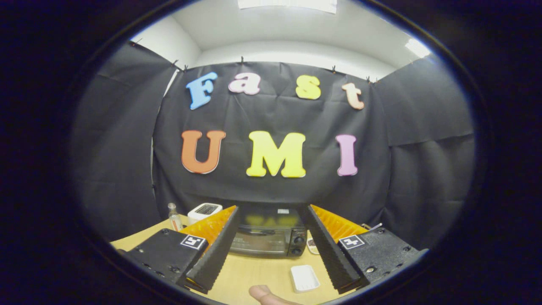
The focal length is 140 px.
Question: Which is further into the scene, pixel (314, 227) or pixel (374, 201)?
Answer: pixel (374, 201)

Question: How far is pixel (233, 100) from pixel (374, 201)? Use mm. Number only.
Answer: 1346

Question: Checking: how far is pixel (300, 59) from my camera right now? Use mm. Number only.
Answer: 971

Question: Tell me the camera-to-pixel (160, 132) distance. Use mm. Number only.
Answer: 735

